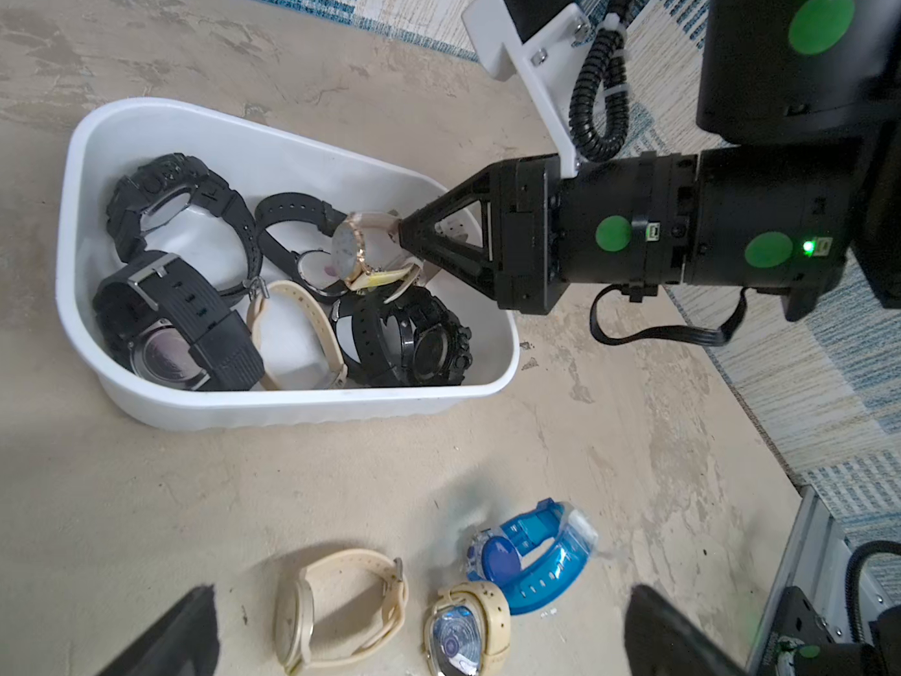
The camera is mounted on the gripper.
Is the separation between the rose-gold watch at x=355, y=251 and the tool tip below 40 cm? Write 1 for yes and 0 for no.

1

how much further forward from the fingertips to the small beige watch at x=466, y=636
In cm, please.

Around 7.6 cm.

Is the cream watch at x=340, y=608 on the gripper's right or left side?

Left.

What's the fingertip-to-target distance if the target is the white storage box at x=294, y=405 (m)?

Around 0.115 m.

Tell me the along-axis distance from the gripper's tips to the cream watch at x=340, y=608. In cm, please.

Around 8.1 cm.

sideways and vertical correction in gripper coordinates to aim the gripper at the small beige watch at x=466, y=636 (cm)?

Right: 2.2 cm, down: 13.1 cm.

